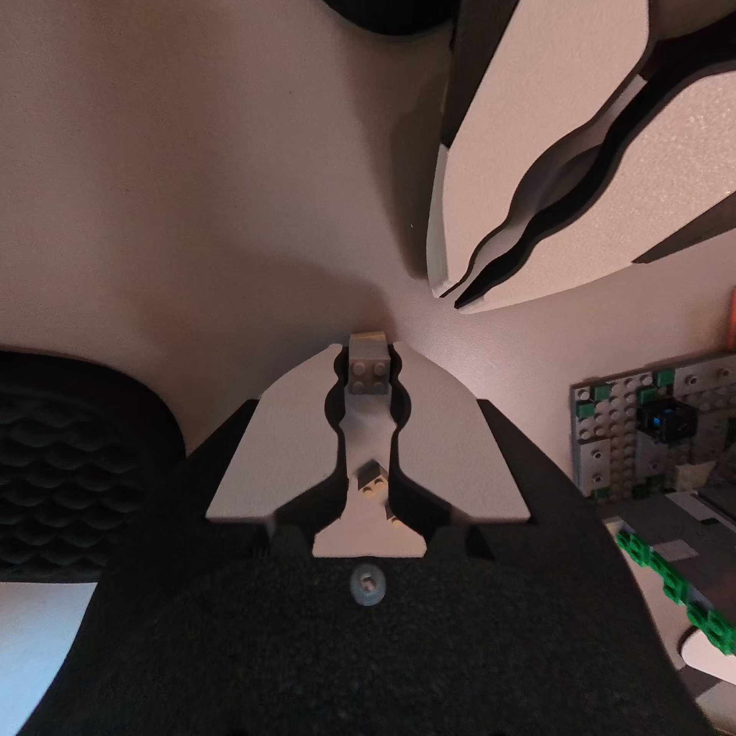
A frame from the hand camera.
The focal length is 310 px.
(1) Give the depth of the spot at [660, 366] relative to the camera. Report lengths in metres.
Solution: approximately 0.162 metres
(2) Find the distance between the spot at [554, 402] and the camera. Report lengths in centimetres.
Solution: approximately 16.7 centimetres
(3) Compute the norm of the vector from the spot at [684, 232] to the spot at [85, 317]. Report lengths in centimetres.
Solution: approximately 21.8 centimetres
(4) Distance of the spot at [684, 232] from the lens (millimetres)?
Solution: approximately 77 millimetres
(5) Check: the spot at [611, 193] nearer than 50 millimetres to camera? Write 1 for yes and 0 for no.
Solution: 0
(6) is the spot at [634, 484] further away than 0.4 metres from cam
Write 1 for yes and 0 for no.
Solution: 0
